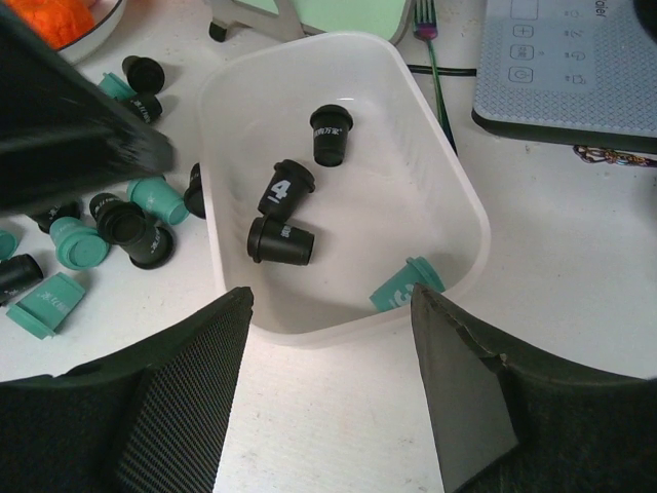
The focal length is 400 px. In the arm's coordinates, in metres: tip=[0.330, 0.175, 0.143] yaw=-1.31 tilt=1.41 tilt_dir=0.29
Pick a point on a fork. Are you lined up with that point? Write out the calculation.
Fork: pixel (425, 26)
Spot straight below the gripper: (350, 378)
Offset right in the image ≈ 0.086 m
Offset up in the image ≈ 0.342 m
Image right, in the arm's axes = (cos(yaw), sin(yaw)) = (cos(-1.31), sin(-1.31)) = (0.258, -0.966)
Image up, in the arm's axes = (-sin(yaw), cos(yaw)) = (0.966, 0.258)
Move = offset right × image right + offset up × image up = 0.086 × (0.258, -0.966) + 0.342 × (0.966, 0.258) = (0.353, 0.005) m
New position = tip + move = (0.330, 0.175) + (0.353, 0.005) = (0.683, 0.180) m
Distance to move = √(0.353² + 0.005²) = 0.353 m
Lined up (within 0.02 m)? 0.353 ≥ 0.02, so no
